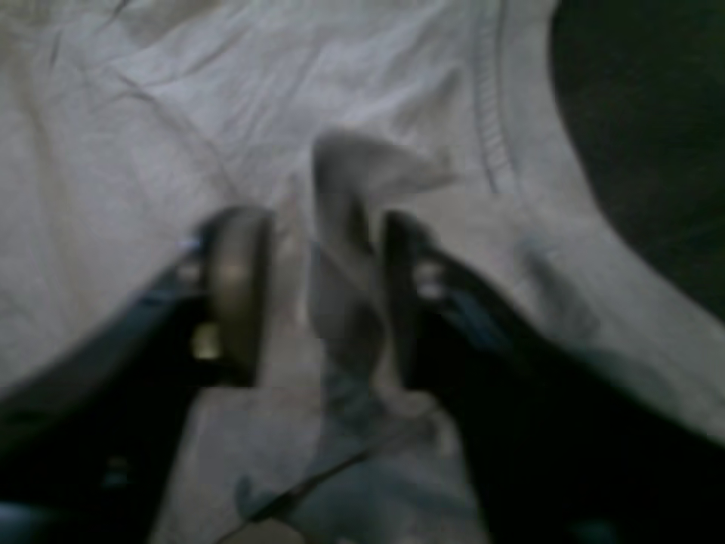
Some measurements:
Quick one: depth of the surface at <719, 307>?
In camera coordinates, the surface at <719, 307> has a depth of 147 millimeters.
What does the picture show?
A blurry close-up of two dark gripper jaws over wrinkled, light grey fabric.
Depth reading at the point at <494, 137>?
Relative to the camera, the point at <494, 137> sits at a depth of 169 millimeters.
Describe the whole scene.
Wrinkled, light grey cloth fills most of the view, with a stitched seam near its edge at the upper right. Two dark, blurry gripper jaws reach in from the lower corners on either side of a raised fold. A dark surface shows beyond the cloth at the upper right, and the lighting is dim.
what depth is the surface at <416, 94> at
The photo places the surface at <416, 94> at a depth of 178 millimeters.
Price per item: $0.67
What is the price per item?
$0.67
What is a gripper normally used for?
Grasping and holding objects.
